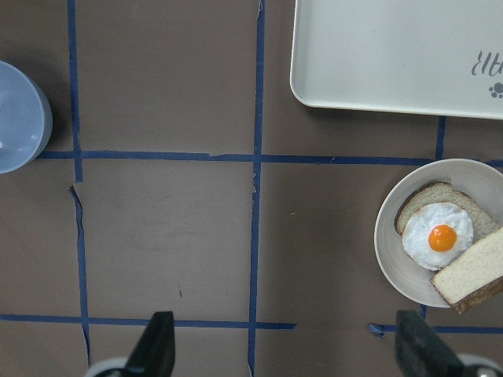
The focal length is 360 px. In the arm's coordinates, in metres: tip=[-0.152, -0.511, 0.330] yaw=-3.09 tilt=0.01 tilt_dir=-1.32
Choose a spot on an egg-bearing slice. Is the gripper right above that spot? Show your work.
Egg-bearing slice: at (437, 235)
Where the gripper would land: (265, 207)
Offset right in the image ~ 0.218 m
Offset up in the image ~ -0.036 m
Image right, in the arm's axes = (cos(yaw), sin(yaw)) = (cos(-3.09), sin(-3.09)) = (-0.999, -0.052)
Image up, in the arm's axes = (-sin(yaw), cos(yaw)) = (0.052, -0.999)
Move = offset right * image right + offset up * image up = 0.218 * (-0.999, -0.052) + (-0.036) * (0.052, -0.999) = (-0.220, 0.025) m
New position = tip + move = (-0.152, -0.511) + (-0.220, 0.025) = (-0.372, -0.486) m
Distance to move = sqrt((-0.220)**2 + 0.025**2) = 0.221 m
Lined up (within 0.02 m)? 0.221 >= 0.02, so no
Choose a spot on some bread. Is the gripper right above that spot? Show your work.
Bread: at (472, 279)
Where the gripper would land: (265, 207)
Offset right in the image ~ 0.246 m
Offset up in the image ~ -0.083 m
Image right, in the arm's axes = (cos(yaw), sin(yaw)) = (cos(-3.09), sin(-3.09)) = (-0.999, -0.052)
Image up, in the arm's axes = (-sin(yaw), cos(yaw)) = (0.052, -0.999)
Move = offset right * image right + offset up * image up = 0.246 * (-0.999, -0.052) + (-0.083) * (0.052, -0.999) = (-0.250, 0.070) m
New position = tip + move = (-0.152, -0.511) + (-0.250, 0.070) = (-0.402, -0.441) m
Distance to move = sqrt((-0.250)**2 + 0.070**2) = 0.260 m
Lined up (within 0.02 m)? 0.260 >= 0.02, so no
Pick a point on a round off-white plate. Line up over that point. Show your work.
Round off-white plate: at (472, 177)
Where the gripper would land: (265, 207)
Offset right in the image ~ 0.269 m
Offset up in the image ~ 0.036 m
Image right, in the arm's axes = (cos(yaw), sin(yaw)) = (cos(-3.09), sin(-3.09)) = (-0.999, -0.052)
Image up, in the arm's axes = (-sin(yaw), cos(yaw)) = (0.052, -0.999)
Move = offset right * image right + offset up * image up = 0.269 * (-0.999, -0.052) + 0.036 * (0.052, -0.999) = (-0.267, -0.050) m
New position = tip + move = (-0.152, -0.511) + (-0.267, -0.050) = (-0.419, -0.561) m
Distance to move = sqrt((-0.267)**2 + (-0.050)**2) = 0.272 m
Lined up before the move (within 0.02 m)? 0.272 >= 0.02, so no
